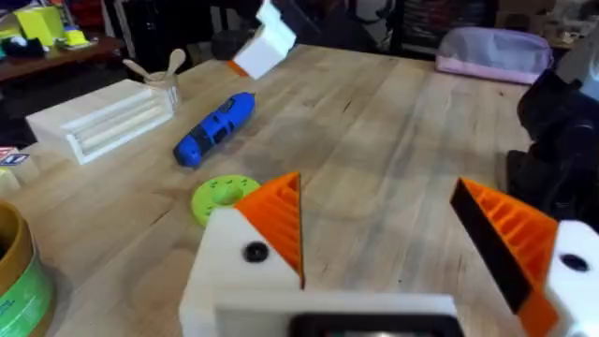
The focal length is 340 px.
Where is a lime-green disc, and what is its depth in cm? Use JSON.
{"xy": [219, 193], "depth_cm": 42.9}
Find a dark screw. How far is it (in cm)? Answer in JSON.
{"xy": [256, 249], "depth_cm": 11.6}
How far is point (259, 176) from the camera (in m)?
0.481
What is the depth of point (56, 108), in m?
0.540
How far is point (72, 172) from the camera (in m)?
0.492
